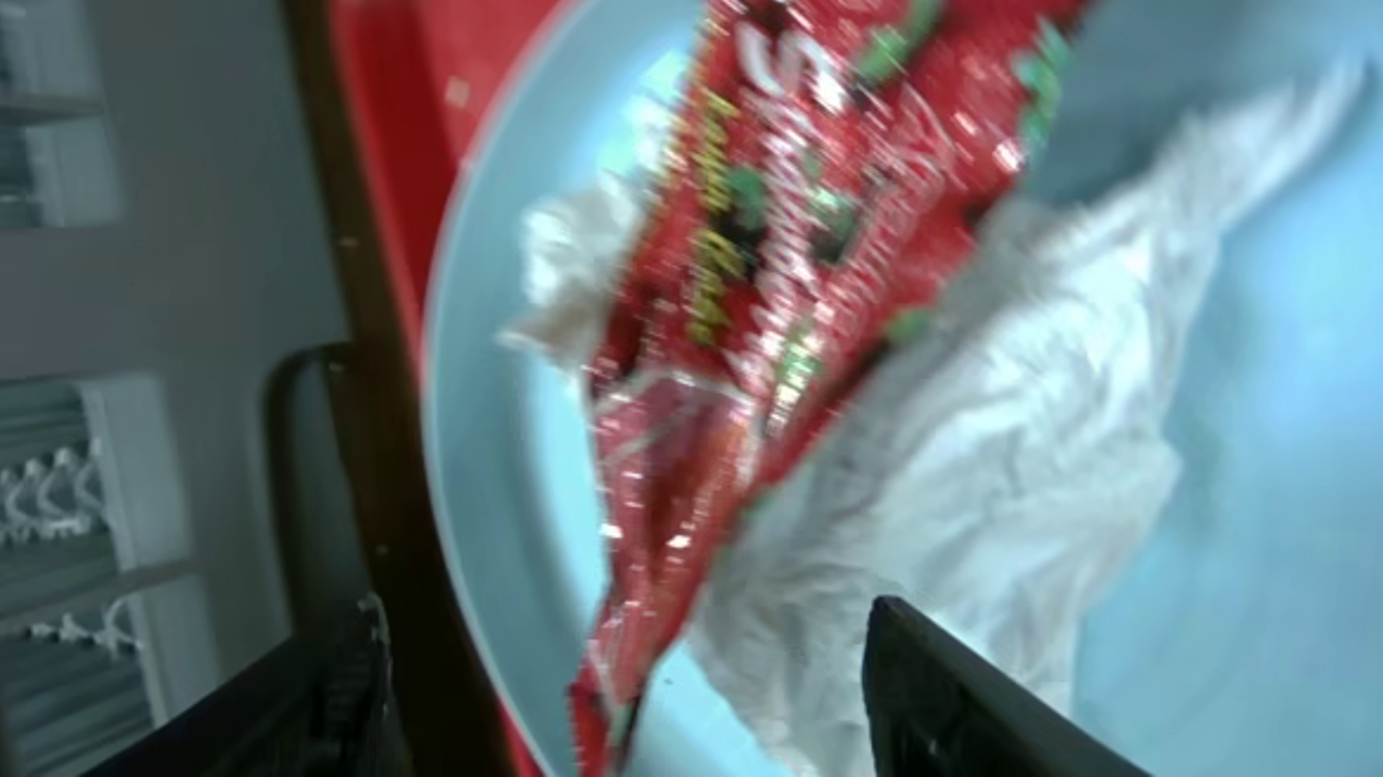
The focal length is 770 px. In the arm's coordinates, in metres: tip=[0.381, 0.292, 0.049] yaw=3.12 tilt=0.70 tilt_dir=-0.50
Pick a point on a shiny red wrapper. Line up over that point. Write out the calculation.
Shiny red wrapper: pixel (825, 233)
Where the gripper would land: (777, 532)
Offset right in the image ≈ 0.011 m
Offset up in the image ≈ 0.049 m
Image right, in the arm's axes = (cos(yaw), sin(yaw)) = (cos(3.12), sin(3.12)) = (-1.000, 0.022)
Image up, in the arm's axes = (-sin(yaw), cos(yaw)) = (-0.022, -1.000)
Move = offset right × image right + offset up × image up = 0.011 × (-1.000, 0.022) + 0.049 × (-0.022, -1.000) = (-0.012, -0.049) m
New position = tip + move = (0.381, 0.292) + (-0.012, -0.049) = (0.369, 0.243) m
Distance to move = √((-0.012)² + (-0.049)²) = 0.050 m
Already lined up (within 0.02 m)? 0.050 ≥ 0.02, so no
